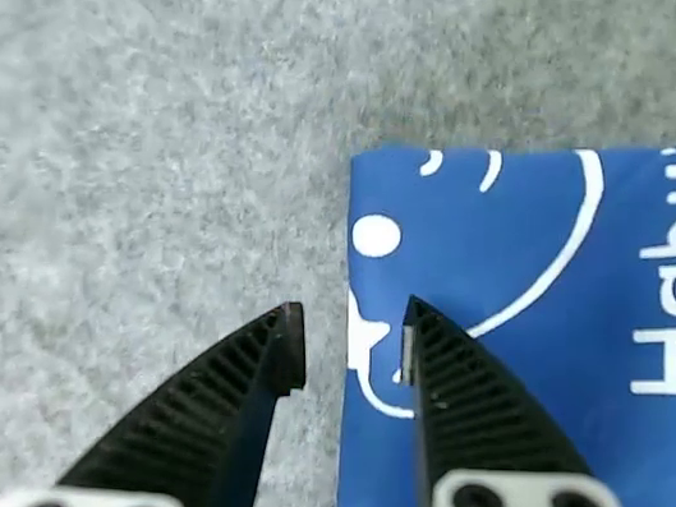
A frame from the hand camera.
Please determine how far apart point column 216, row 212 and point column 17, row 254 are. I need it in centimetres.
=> They're about 5.5 centimetres apart.
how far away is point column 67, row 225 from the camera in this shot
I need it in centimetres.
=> I'd estimate 15.3 centimetres.
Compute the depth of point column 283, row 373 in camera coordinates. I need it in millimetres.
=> Roughly 122 millimetres.
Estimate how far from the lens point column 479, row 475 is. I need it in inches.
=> Approximately 3.1 inches.
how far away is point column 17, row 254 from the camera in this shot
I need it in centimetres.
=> I'd say 15.5 centimetres.
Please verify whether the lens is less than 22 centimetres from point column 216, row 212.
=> Yes.
